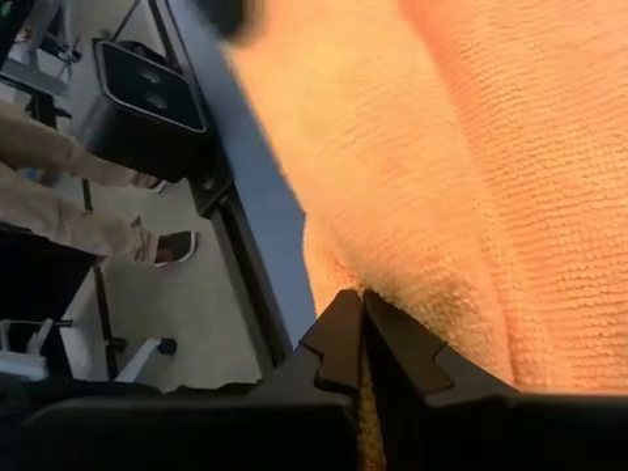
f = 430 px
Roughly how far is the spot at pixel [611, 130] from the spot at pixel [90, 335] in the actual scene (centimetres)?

That's roughly 229.3 cm.

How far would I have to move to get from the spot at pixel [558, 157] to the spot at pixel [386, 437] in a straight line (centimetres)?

They're about 7.6 cm apart.

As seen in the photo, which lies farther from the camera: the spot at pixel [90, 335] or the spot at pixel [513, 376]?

That would be the spot at pixel [90, 335].

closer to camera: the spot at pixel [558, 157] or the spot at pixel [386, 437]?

Pretty sure it's the spot at pixel [386, 437].

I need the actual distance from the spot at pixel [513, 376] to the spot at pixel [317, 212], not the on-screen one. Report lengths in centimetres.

5.8 cm

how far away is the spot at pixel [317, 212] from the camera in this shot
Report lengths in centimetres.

Its depth is about 10.7 cm.

